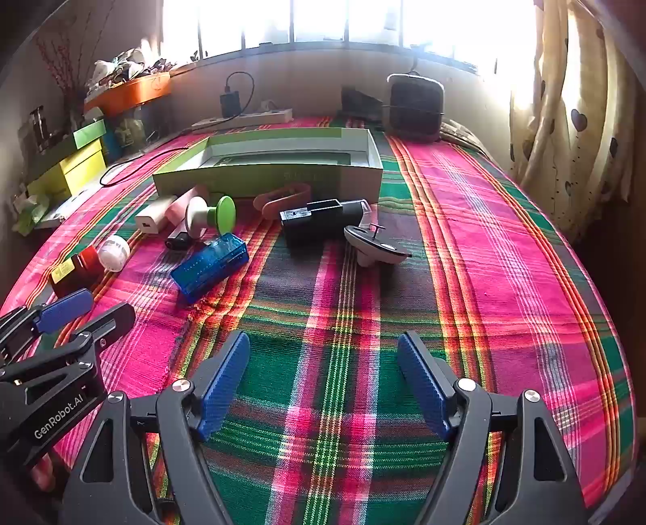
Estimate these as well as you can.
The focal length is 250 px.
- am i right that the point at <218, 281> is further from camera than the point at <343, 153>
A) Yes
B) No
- B
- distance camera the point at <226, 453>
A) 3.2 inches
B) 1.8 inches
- A
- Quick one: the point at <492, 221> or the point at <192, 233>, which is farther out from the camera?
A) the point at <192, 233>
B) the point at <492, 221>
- B
